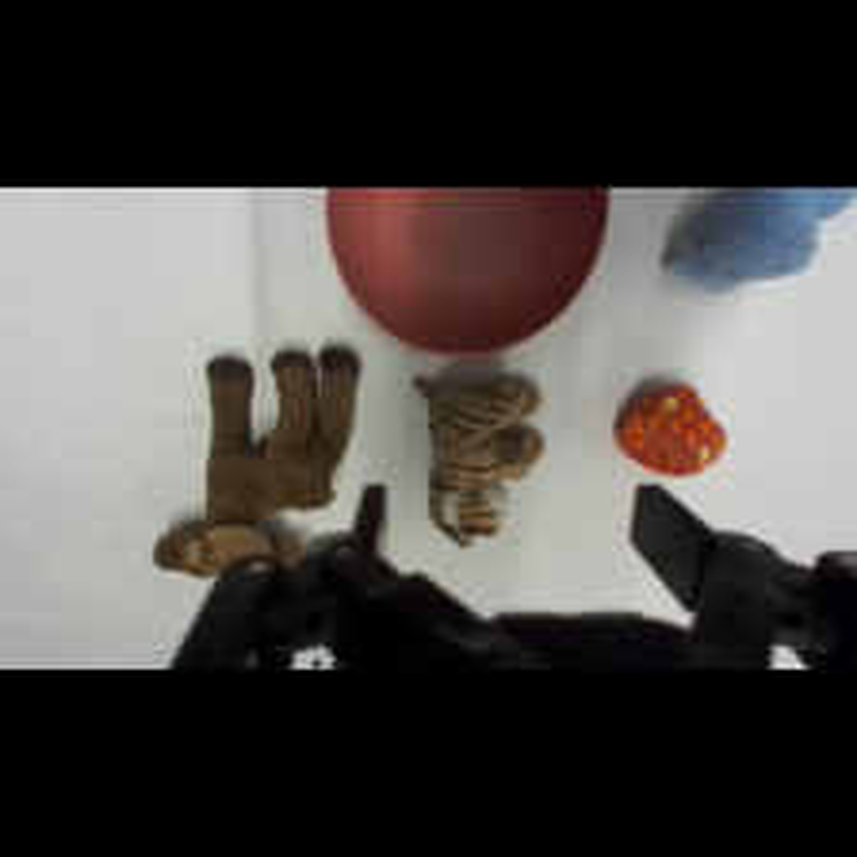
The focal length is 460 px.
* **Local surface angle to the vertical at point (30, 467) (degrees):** 90 degrees
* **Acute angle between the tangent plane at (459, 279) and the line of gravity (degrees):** 82 degrees
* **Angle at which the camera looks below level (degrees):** 71 degrees
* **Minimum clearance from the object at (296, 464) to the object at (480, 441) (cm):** 5.0 cm
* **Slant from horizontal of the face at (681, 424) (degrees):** 32 degrees
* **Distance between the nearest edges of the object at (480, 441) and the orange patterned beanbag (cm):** 5.8 cm
